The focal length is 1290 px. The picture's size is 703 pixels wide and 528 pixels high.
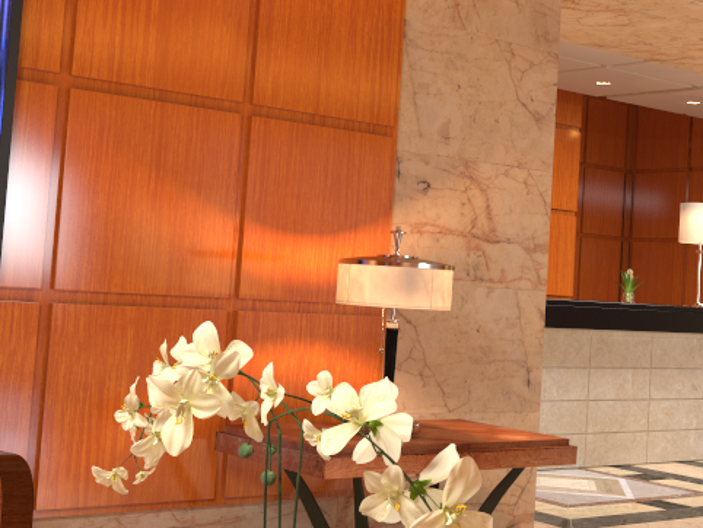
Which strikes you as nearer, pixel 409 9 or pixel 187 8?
pixel 187 8

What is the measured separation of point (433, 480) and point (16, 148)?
312cm

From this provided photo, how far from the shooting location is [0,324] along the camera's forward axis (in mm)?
4711

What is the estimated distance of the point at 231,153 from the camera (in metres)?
5.26

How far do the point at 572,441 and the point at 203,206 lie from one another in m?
4.49

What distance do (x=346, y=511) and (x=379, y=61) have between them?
198 centimetres

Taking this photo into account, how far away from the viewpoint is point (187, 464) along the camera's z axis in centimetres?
519

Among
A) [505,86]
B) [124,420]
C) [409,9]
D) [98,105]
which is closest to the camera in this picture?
[124,420]

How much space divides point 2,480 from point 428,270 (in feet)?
5.63

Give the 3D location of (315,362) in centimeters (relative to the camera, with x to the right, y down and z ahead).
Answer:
(-15, 42, 555)

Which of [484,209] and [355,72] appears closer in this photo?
[355,72]

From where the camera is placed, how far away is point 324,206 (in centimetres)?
555

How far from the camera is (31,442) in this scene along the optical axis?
4820 mm

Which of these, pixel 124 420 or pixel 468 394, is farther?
pixel 468 394

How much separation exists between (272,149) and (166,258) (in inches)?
26.0

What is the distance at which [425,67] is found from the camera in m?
5.93

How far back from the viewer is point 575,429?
8.91 metres

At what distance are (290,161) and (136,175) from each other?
0.72 metres

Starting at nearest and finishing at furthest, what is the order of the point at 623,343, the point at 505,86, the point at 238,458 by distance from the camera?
the point at 238,458 < the point at 505,86 < the point at 623,343

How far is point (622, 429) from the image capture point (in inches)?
362

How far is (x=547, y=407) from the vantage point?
28.6 ft

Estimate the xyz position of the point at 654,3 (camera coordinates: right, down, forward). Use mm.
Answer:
(1589, -1366, 6655)

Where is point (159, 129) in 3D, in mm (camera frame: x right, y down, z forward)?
(-748, -528, 5063)
